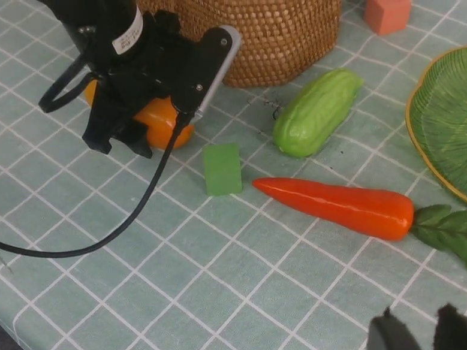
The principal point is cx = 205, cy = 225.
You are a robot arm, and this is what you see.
Determine the 3D coordinates of the gourd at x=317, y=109 in the camera frame, defined as x right, y down, z forward, and express them in cm.
=> (10.8, -11.1, 52.5)
What is the 3D position of the small white sticker relative to the camera, given as x, y, z in cm with axes x right, y down, z forward?
=> (-6.0, -13.8, 40.9)
